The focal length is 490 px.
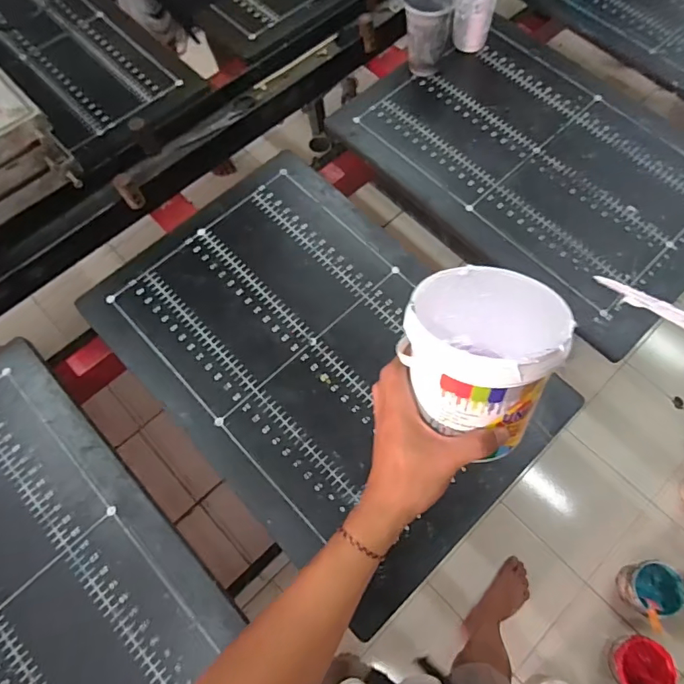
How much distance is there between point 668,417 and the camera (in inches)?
51.52

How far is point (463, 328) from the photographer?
0.45m

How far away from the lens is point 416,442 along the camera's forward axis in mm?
386

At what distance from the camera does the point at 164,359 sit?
0.68 m

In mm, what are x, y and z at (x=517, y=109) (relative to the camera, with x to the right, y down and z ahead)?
(292, -376, 798)

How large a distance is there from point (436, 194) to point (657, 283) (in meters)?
0.34

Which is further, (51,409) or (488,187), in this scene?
(488,187)

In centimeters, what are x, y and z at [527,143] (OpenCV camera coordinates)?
(29.9, -31.0, 76.6)

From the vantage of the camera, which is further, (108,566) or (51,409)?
(51,409)

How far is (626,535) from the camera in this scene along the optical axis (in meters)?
1.26

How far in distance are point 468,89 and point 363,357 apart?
523 mm

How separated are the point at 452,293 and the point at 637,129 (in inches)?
23.49

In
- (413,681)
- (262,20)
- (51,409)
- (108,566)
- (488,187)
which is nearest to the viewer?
(413,681)

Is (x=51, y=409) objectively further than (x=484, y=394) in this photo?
Yes

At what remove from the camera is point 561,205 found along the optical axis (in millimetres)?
721

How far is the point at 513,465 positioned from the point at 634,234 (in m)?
0.39

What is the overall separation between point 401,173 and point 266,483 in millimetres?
505

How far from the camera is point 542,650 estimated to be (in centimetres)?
114.0

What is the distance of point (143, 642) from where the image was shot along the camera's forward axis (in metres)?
0.54

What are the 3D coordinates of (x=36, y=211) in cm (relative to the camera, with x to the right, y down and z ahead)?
(-42.5, -18.1, 75.2)

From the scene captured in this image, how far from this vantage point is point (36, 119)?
2.120ft

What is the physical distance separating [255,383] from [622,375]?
45.77 inches

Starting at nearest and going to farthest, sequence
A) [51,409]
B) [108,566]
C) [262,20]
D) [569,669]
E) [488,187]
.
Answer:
[108,566], [51,409], [488,187], [262,20], [569,669]
